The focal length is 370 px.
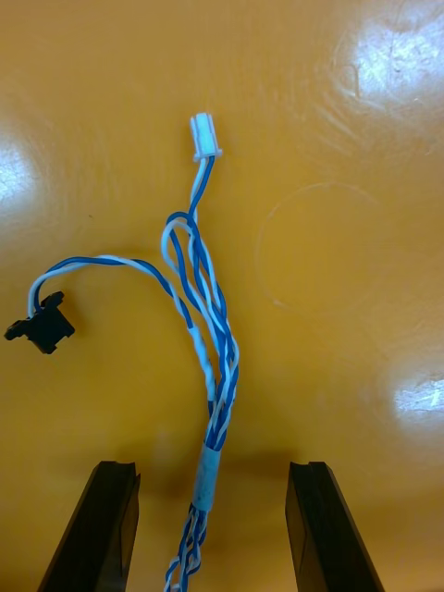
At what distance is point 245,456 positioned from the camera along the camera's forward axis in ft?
0.35

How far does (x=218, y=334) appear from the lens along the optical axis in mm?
91

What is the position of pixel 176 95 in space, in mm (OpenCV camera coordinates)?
(-8, -42, 77)

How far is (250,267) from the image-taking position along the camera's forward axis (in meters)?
0.09

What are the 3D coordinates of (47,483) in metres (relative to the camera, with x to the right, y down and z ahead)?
(-0.050, 0.057, 0.109)

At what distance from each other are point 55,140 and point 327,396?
0.09 meters

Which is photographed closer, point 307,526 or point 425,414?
point 307,526

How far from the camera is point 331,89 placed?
7.7cm

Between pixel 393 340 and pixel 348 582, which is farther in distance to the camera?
pixel 393 340

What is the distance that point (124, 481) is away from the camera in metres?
0.10

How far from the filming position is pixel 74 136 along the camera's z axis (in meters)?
0.08

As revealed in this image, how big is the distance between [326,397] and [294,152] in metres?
0.07

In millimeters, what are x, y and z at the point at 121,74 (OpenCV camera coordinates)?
(-19, -46, 75)

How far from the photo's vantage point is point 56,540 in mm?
117

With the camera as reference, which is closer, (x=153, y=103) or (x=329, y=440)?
(x=153, y=103)

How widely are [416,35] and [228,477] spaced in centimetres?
12.0

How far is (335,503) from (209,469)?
3.3 centimetres

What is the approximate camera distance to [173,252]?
8.6 cm

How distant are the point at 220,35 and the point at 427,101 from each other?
4.6 centimetres

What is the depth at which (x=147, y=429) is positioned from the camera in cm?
10.3
